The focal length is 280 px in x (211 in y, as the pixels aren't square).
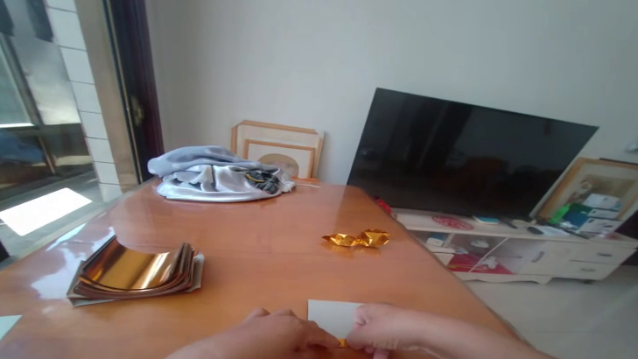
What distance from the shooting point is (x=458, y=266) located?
179.2 centimetres

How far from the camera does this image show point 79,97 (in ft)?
4.22

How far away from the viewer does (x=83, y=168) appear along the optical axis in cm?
277.0

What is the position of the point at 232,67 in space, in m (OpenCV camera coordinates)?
(-0.433, -0.704, 1.640)

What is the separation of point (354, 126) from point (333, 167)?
290mm

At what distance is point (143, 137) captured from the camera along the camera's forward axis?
131.6cm

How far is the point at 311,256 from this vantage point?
21.34 inches

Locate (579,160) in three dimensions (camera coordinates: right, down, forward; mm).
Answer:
(1628, -135, 1880)

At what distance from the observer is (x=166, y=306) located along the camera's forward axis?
35.0 cm

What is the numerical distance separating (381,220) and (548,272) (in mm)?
1905

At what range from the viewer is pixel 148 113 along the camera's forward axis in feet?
4.35

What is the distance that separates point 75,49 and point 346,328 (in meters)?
1.53

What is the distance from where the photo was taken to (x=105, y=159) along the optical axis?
1380 mm

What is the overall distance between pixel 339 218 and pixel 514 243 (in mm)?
1560

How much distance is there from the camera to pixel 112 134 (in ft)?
4.32

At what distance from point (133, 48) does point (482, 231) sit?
6.610 ft

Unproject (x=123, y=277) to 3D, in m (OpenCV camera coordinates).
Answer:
(-0.266, 0.172, 0.343)
